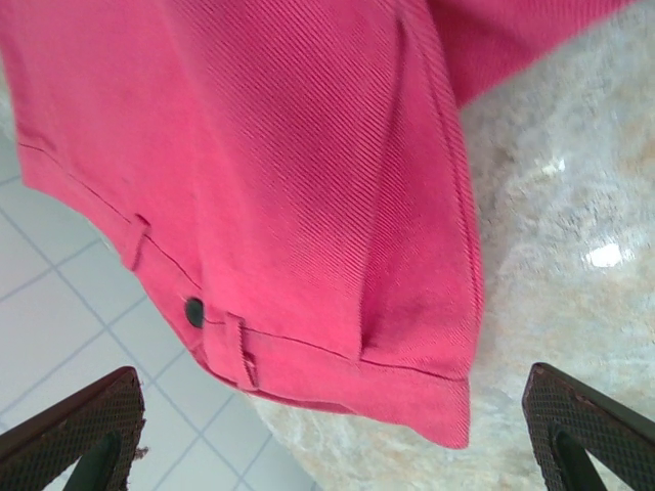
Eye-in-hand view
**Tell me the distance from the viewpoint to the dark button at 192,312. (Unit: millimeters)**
I'd say 259 mm.

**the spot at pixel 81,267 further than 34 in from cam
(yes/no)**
No.

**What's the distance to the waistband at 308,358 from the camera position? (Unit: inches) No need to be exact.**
Close to 8 in.

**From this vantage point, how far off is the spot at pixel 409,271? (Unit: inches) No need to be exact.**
6 in.

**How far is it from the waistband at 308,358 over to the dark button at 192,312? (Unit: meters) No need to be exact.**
They're about 0.10 m apart.

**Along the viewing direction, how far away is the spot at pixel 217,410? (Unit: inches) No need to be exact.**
The depth is 16 in.

